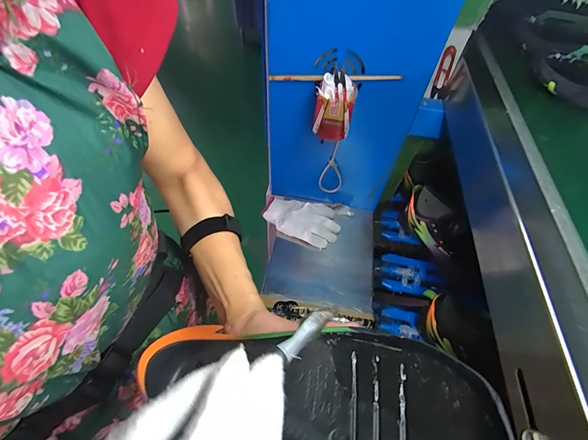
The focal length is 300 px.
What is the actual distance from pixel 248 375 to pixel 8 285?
0.451 feet

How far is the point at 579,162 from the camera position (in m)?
0.548

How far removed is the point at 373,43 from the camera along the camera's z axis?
0.713 meters

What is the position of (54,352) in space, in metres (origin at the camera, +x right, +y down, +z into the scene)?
(-0.156, 0.086, 0.197)

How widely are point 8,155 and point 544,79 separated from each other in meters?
0.603

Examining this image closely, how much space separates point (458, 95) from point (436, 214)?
26.1 centimetres

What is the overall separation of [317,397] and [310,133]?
55.9 centimetres

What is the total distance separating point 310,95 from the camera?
60.9 centimetres

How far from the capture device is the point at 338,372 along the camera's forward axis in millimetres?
241

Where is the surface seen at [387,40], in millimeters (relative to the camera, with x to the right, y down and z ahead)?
(210, -404, 681)

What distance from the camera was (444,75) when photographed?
537 millimetres

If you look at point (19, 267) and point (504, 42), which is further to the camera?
point (504, 42)

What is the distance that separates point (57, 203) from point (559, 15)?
82.0 centimetres

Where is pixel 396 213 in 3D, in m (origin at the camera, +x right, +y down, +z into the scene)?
(0.275, -0.018, 0.809)

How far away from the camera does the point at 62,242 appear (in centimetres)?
17.6

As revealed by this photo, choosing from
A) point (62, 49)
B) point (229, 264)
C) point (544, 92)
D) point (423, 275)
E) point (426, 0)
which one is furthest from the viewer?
point (423, 275)

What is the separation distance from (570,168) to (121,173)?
736 mm

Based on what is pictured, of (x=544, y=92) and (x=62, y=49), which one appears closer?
(x=62, y=49)

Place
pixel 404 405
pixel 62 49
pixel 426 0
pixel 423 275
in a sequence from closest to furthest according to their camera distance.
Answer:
pixel 62 49 < pixel 404 405 < pixel 426 0 < pixel 423 275

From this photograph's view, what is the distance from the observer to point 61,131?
6.87 inches

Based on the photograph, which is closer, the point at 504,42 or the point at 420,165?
the point at 504,42

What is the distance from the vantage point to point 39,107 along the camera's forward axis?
0.164 m

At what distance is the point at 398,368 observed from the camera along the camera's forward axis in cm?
22.4
